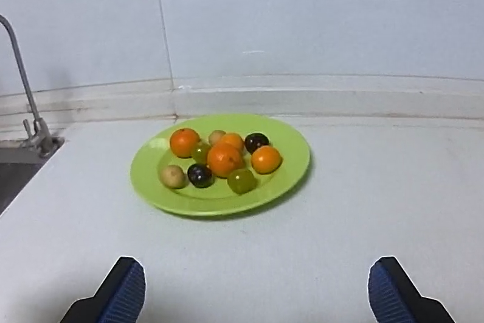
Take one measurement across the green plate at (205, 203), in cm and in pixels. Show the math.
True size: about 21.9 cm
Opposite edges: (130, 175), (309, 155)
Apparent size = sqrt((309 - 130)^2 + (175 - 155)^2) = 180 px
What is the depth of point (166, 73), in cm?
58.1
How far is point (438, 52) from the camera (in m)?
0.508
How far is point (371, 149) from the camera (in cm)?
48.5
